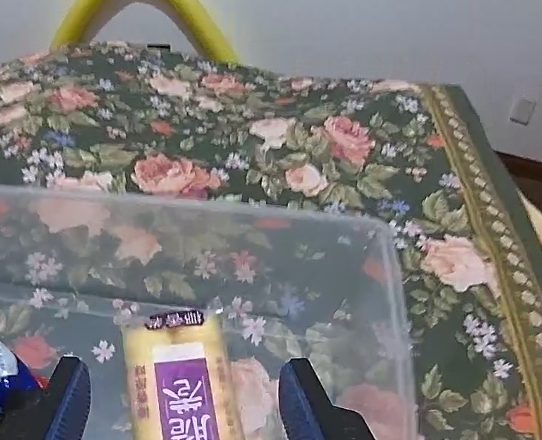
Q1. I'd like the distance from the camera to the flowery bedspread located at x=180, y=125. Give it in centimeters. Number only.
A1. 43.5

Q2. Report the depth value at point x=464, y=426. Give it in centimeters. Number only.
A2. 20.3

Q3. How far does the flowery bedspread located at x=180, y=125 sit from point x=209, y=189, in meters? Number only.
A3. 0.132

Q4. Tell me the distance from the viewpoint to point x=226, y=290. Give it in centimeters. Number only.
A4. 22.2

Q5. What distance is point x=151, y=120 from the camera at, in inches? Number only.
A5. 16.7

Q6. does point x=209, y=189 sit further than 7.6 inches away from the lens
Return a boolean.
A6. True

